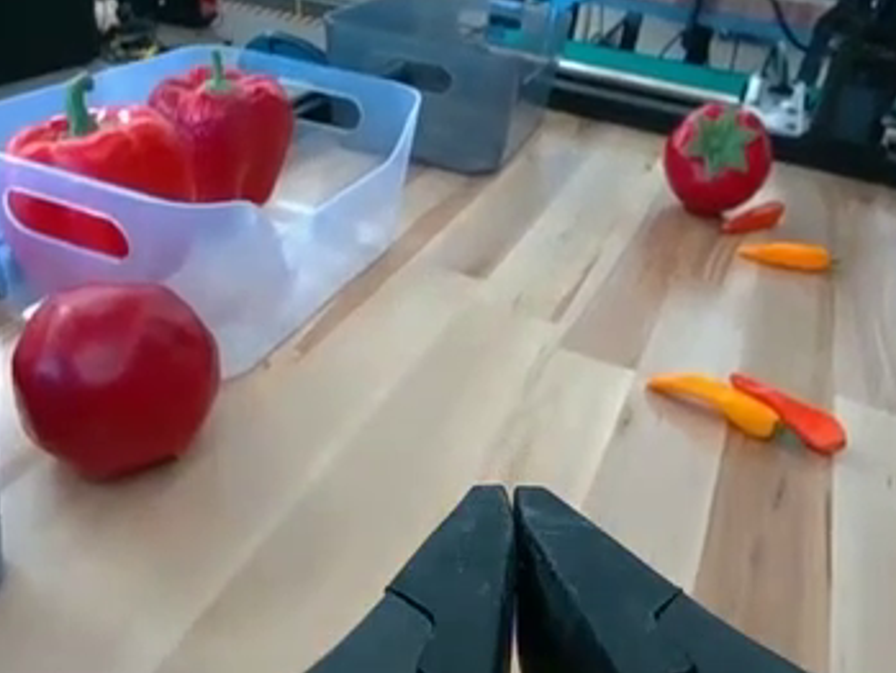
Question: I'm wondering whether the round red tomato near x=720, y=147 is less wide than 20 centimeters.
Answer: Yes

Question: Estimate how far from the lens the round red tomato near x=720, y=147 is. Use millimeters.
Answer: About 512 millimeters

